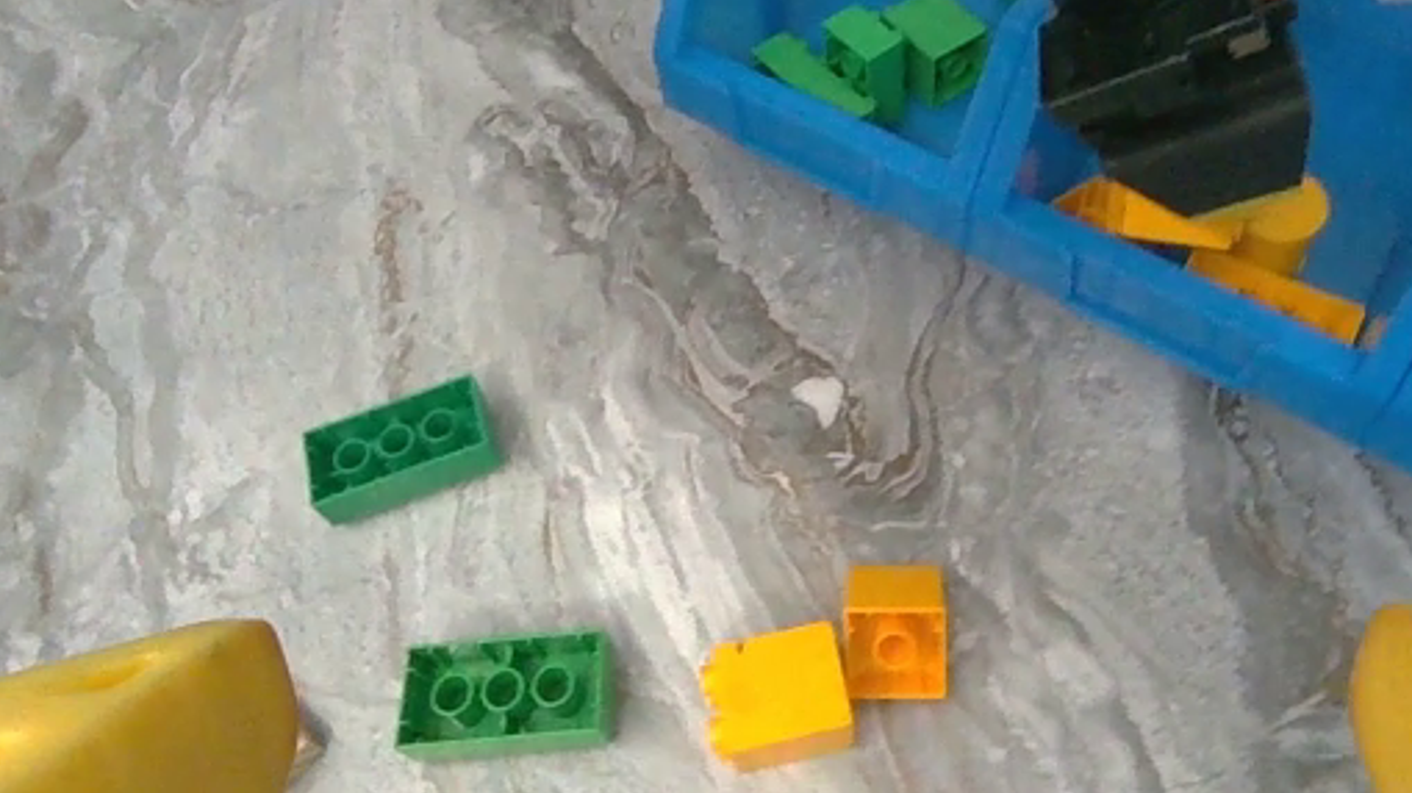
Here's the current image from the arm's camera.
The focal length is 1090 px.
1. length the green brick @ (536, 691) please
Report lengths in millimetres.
around 67 millimetres
